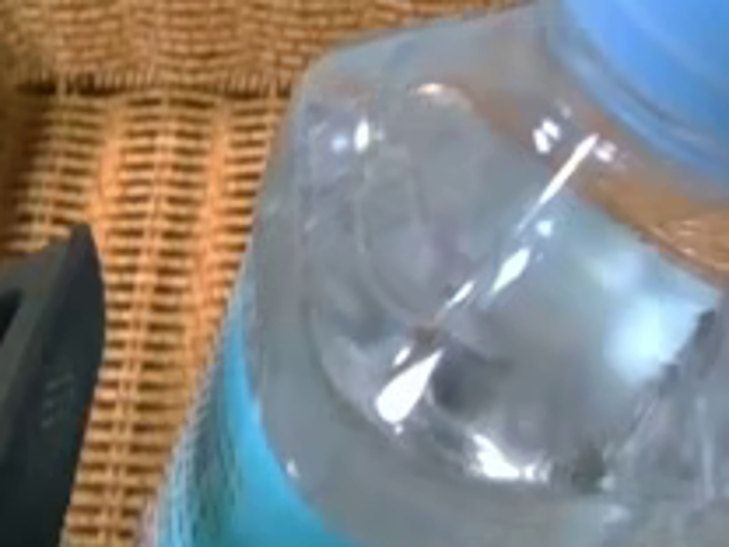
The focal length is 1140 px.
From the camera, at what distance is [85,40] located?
1.000ft

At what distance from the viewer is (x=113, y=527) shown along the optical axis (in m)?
0.257

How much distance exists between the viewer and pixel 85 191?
30.5 cm

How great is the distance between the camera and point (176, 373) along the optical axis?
0.277 m

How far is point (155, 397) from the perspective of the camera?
27.3cm

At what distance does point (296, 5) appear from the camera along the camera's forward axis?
0.290 metres

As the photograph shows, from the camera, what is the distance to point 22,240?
0.976 ft

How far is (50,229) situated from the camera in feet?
0.974

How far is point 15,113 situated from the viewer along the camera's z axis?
0.316 m
